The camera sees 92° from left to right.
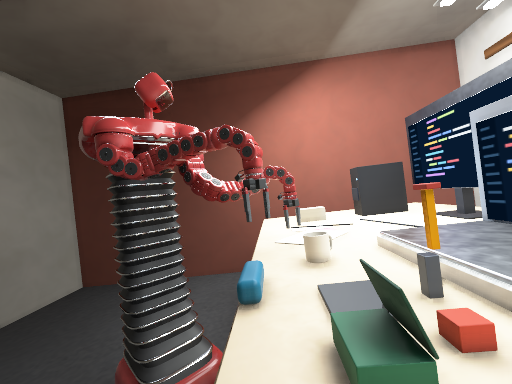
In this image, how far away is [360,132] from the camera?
3199 mm

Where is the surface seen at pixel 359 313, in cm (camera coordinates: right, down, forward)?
(16.8, 19.7, 40.1)

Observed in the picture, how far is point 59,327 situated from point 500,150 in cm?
330.7

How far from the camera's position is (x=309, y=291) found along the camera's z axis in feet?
2.067

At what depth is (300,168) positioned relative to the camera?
10.655 ft

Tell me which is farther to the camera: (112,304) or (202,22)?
(112,304)

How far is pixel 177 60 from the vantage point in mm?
2883

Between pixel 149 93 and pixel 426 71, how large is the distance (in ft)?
11.525

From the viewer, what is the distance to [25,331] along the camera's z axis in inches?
89.36

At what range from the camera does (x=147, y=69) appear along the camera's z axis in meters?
2.997

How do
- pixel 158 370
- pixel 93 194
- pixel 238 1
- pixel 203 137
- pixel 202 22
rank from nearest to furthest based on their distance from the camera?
pixel 203 137
pixel 158 370
pixel 238 1
pixel 202 22
pixel 93 194

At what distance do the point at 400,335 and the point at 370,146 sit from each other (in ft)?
10.592

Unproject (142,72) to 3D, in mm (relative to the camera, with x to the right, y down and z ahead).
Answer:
(-1401, -1475, 3051)

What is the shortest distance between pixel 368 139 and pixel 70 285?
4329 mm

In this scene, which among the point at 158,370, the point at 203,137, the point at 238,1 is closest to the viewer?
the point at 203,137

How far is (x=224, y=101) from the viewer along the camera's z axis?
331.5 cm

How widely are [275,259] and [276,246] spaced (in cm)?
23.0

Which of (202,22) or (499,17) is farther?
(499,17)

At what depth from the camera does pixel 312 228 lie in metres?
1.556

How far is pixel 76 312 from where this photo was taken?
257.4cm

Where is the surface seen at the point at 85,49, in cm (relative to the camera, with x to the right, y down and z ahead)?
(-172.5, -144.2, 250.1)

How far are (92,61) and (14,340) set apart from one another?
2.783 m

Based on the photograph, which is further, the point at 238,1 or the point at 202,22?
the point at 202,22
